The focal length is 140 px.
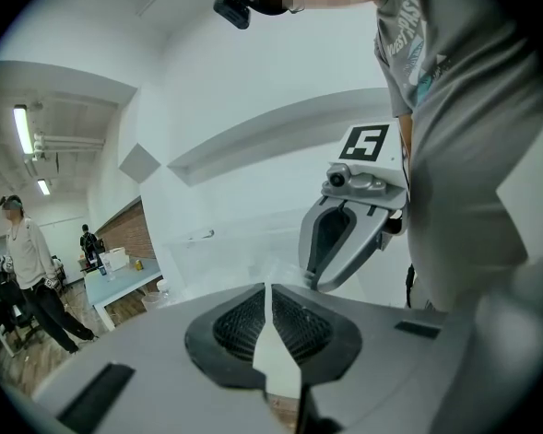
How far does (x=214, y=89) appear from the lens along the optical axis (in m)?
0.53

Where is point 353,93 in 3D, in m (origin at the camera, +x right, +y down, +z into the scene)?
(0.319, -0.475, 0.382)

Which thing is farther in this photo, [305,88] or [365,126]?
[305,88]

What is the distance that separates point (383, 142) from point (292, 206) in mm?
588

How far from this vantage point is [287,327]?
8.3cm

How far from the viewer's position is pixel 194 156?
0.74m

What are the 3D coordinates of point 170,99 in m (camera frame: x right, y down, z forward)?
(-0.677, -0.780, 0.631)

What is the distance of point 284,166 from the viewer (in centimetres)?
66.8

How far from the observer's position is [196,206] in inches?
35.37

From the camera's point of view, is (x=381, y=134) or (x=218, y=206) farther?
(x=218, y=206)

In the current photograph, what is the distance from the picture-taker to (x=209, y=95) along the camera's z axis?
1.771 ft

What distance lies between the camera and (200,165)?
0.83 meters

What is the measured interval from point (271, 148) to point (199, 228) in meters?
0.72

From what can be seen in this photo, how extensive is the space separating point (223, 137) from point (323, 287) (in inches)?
29.42

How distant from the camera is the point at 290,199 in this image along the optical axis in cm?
68.8

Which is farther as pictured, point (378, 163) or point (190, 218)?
point (190, 218)

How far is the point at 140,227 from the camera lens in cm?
124.5

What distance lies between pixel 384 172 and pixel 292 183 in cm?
57.9

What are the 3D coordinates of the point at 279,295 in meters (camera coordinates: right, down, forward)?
(0.006, 0.056, 0.092)

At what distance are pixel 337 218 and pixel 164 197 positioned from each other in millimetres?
1002

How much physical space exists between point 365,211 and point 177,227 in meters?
1.01

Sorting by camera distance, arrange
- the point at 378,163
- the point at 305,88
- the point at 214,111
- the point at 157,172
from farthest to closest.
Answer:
the point at 157,172 → the point at 214,111 → the point at 305,88 → the point at 378,163

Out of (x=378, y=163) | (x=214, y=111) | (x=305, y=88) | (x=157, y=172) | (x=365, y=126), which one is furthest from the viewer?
(x=157, y=172)
